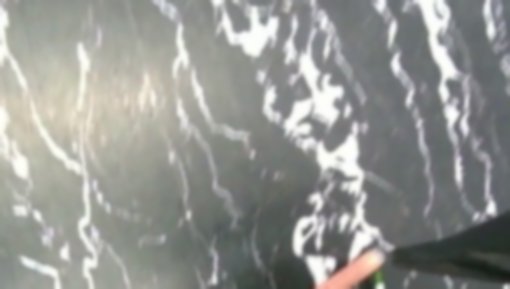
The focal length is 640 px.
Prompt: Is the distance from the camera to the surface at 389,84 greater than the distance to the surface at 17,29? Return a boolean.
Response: true

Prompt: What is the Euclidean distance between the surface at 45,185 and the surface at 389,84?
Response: around 0.205 m

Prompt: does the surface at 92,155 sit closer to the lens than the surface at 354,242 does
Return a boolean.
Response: true

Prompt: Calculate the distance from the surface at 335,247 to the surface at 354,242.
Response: around 0.014 m

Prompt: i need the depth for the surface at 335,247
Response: around 0.355 m

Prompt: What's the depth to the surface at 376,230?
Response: around 0.369 m

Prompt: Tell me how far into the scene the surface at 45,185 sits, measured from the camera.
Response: around 0.286 m

